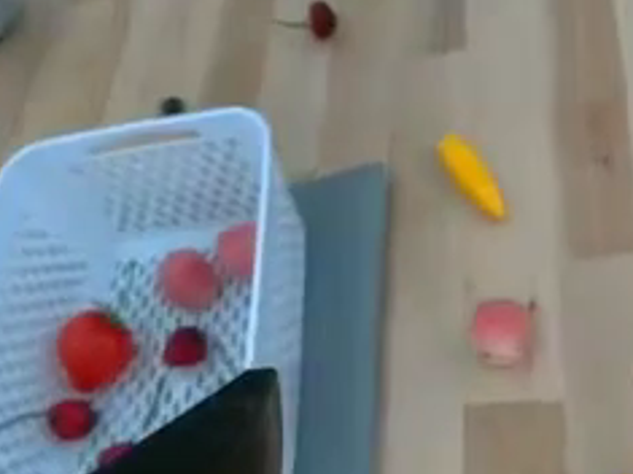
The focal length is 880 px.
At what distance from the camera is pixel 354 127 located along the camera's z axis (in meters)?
0.519

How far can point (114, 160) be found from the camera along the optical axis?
0.463 metres

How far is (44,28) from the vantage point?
66.3 cm

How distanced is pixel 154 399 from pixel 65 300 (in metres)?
0.079

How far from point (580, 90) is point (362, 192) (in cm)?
13.6

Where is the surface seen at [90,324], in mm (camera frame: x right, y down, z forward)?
(-114, 45, 451)

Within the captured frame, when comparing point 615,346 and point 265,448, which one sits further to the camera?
point 615,346

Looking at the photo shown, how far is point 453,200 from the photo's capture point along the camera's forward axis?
1.536 feet

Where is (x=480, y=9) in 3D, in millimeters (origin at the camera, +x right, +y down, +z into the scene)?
(103, -142, 540)

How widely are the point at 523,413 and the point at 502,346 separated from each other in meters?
0.033

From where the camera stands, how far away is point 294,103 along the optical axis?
0.543m

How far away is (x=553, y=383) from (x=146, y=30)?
38.7 centimetres

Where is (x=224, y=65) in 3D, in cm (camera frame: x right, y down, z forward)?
(-5.9, -11.2, 58.2)

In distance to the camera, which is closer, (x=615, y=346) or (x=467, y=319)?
(x=615, y=346)

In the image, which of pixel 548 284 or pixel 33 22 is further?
pixel 33 22

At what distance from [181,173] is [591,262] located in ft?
0.709

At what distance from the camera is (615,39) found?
1.621 ft

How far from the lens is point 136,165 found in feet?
1.522

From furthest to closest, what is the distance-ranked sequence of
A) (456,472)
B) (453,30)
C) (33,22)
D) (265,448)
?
(33,22) > (453,30) > (456,472) > (265,448)

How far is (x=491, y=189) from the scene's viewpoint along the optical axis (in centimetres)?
45.2

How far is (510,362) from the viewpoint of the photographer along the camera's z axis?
0.401 metres

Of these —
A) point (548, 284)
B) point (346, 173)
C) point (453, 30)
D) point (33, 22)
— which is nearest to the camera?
point (548, 284)

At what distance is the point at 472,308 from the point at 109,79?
316 mm
